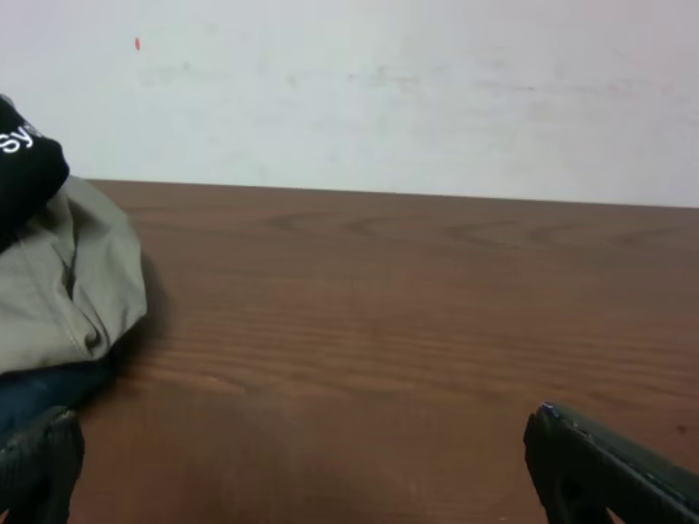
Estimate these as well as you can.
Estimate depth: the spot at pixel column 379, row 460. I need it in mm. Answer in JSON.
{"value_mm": 282}
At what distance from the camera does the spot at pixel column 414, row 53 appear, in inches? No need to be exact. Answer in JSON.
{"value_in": 21}
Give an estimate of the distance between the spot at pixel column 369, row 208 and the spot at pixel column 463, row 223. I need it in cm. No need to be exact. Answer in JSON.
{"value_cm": 11}
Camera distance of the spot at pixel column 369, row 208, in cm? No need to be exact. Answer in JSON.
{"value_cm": 58}
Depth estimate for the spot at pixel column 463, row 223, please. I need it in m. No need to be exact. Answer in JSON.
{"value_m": 0.57}
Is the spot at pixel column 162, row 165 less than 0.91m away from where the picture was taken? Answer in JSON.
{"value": true}
